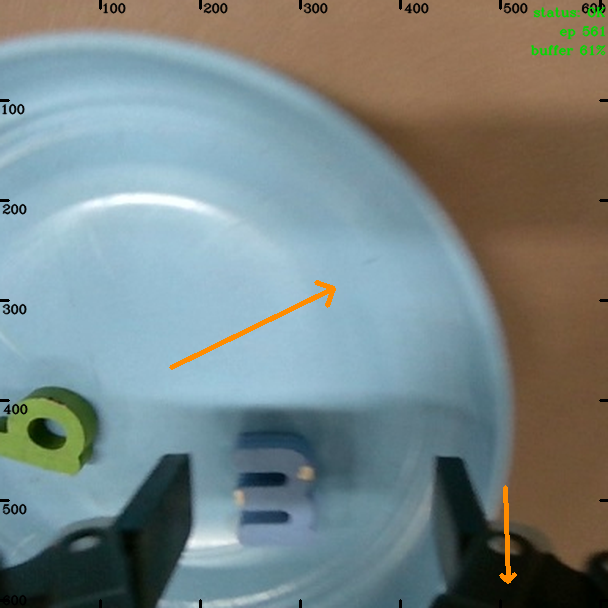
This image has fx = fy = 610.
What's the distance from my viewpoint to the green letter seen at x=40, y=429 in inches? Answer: The green letter seen at x=40, y=429 sits about 7.1 in away.
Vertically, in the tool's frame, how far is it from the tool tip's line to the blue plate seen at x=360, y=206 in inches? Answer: 3.2 in up in the wrist view.
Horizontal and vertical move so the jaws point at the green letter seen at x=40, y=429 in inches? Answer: The offset is 3.2 in to the left and 0.6 in up.
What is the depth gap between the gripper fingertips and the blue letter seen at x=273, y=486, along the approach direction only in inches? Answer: Estimated 0.5 in.
